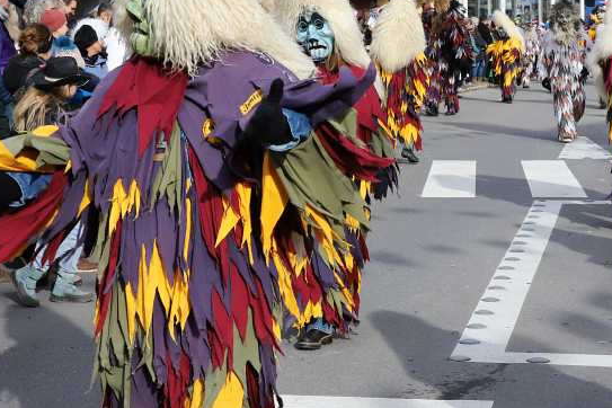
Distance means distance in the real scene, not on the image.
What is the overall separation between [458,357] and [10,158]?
10.6 ft

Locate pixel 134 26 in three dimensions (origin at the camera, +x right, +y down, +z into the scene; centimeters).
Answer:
(-50, -52, 360)

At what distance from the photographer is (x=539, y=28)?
111 feet

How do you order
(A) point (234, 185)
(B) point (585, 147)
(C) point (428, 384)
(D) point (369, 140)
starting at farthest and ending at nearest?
1. (B) point (585, 147)
2. (D) point (369, 140)
3. (C) point (428, 384)
4. (A) point (234, 185)

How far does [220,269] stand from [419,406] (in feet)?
6.97

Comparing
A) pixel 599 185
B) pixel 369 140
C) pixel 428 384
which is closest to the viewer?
pixel 428 384

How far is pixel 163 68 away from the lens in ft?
11.6

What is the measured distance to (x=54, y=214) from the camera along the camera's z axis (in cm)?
367

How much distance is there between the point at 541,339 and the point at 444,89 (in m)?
17.1

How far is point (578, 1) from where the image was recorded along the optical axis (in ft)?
193

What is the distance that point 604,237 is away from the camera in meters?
9.65

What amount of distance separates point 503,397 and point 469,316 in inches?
64.7

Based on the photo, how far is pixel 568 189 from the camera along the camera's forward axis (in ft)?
40.3

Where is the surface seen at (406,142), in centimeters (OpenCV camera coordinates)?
(123, -75, 1482)

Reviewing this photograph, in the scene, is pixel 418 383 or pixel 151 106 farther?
pixel 418 383

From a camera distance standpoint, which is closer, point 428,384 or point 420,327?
point 428,384

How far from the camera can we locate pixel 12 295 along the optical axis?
26.6ft

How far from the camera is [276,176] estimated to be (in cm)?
343

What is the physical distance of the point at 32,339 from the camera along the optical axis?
684 centimetres

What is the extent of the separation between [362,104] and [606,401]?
2.19 m

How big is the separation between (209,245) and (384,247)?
6.01 metres

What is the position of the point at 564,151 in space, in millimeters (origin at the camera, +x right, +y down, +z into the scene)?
(3438, -699, 16028)

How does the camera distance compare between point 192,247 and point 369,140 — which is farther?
point 369,140
